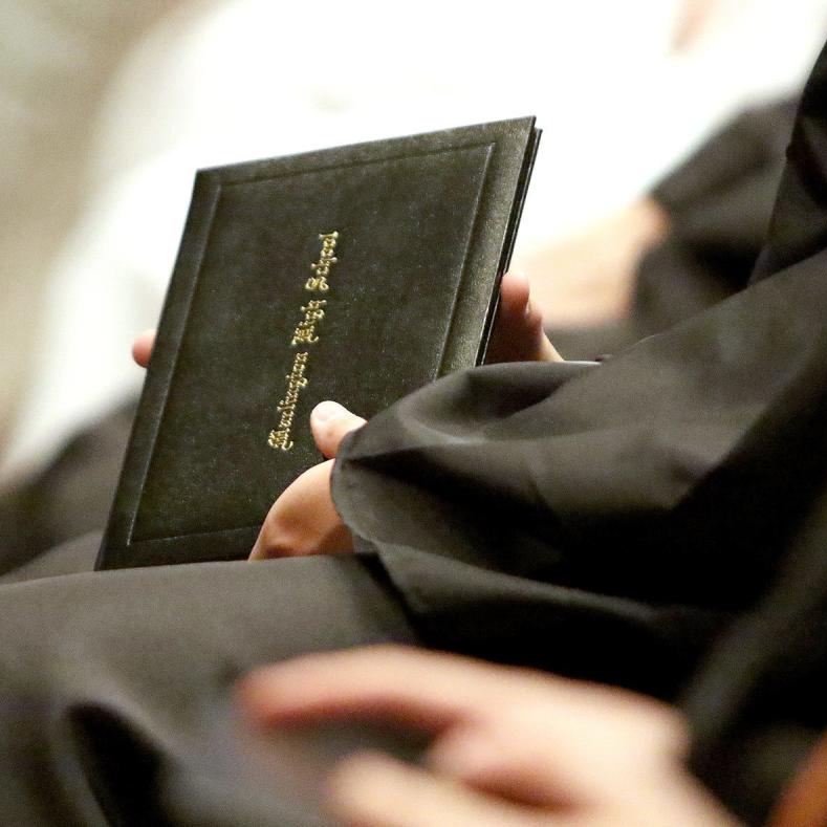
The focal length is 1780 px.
### At what distance from the camera does the black diploma cover appear (centimetres)?
81.0 cm

### what depth is point column 411, row 160 at
Use centimetres.
81.6 cm

### Tell me the distance from the camera to point column 675, row 473. Use centimetres.
58.5 cm

### Depth difference? point column 352, row 395 vs. point column 826, row 603. Use centimetres.
23.4 cm

### How far is point column 826, row 603 located from the black diploma cover seen at column 308, row 322 (centimetres)?
34.4 cm

